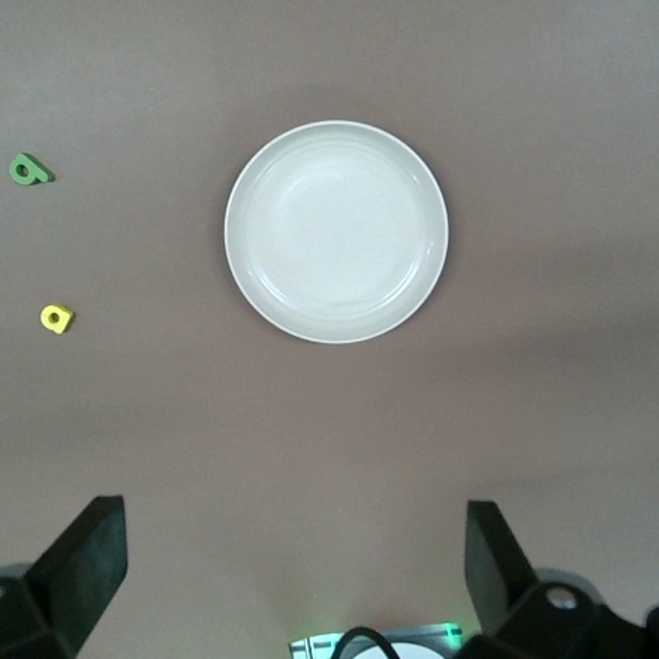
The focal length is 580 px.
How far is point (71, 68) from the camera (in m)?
0.499
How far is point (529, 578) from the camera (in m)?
0.114
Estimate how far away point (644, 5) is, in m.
0.485
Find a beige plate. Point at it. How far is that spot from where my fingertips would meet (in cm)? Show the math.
Where the fingertips would meet: pixel (301, 512), depth: about 16.4 cm
Beige plate: pixel (336, 232), depth: about 53.2 cm
Forward = object depth - fingertip depth = 53.2 - 16.4 = 36.8 cm
Right of the fingertips: about 0.8 cm
Down from the fingertips: about -12.3 cm
Distance = sqrt(forward^2 + right^2 + down^2) = sqrt(36.8^2 + 0.8^2 + (-12.3)^2) = 38.8 cm
